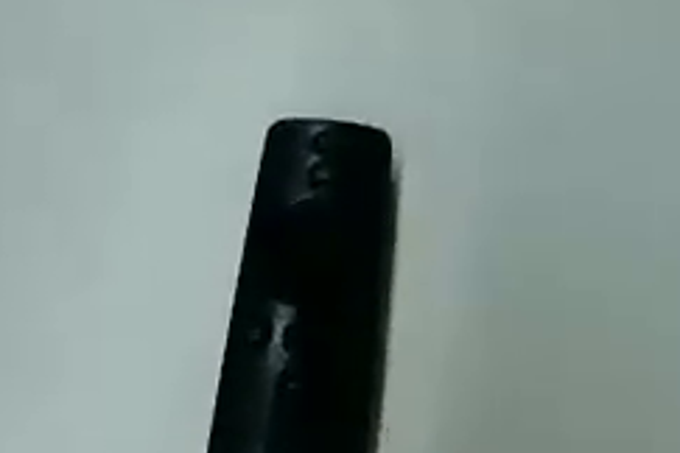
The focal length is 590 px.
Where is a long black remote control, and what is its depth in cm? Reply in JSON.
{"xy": [298, 401], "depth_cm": 13.8}
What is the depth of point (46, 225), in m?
0.173
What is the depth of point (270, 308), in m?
0.148
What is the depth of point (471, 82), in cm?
19.1
